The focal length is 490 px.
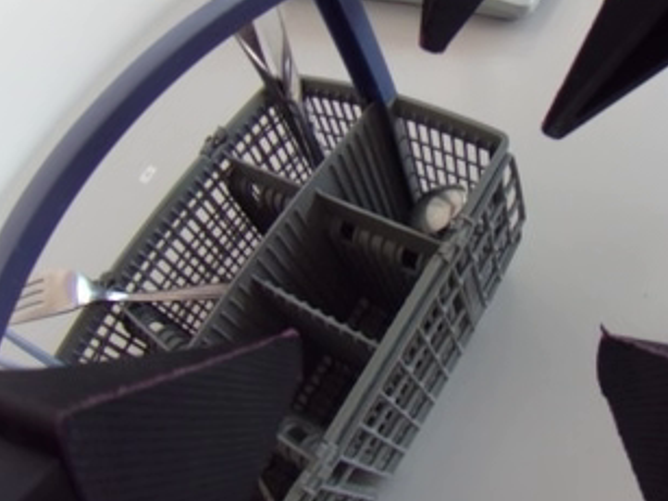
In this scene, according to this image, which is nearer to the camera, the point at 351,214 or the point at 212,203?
the point at 351,214

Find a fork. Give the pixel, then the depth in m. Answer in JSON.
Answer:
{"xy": [120, 295], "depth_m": 0.241}

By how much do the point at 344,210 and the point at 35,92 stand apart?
574mm

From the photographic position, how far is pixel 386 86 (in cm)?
23.0

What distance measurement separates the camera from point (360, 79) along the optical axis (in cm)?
22.9

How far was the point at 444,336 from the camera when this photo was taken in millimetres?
219

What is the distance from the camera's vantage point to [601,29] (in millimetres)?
110

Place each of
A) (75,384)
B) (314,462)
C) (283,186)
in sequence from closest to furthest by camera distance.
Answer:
(75,384), (314,462), (283,186)

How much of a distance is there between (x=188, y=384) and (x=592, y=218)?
0.989 ft

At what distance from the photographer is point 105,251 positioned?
42.9cm

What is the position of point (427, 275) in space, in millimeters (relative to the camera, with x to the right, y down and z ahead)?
(35, 10, 183)

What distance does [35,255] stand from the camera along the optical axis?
124 mm

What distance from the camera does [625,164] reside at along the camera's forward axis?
308 mm

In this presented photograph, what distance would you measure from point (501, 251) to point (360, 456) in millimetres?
128

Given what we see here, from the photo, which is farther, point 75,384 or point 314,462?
point 314,462

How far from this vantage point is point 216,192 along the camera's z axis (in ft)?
0.908

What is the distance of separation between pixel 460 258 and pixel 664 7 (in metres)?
0.128

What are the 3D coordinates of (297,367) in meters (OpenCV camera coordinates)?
(-0.009, 0.026, 0.109)
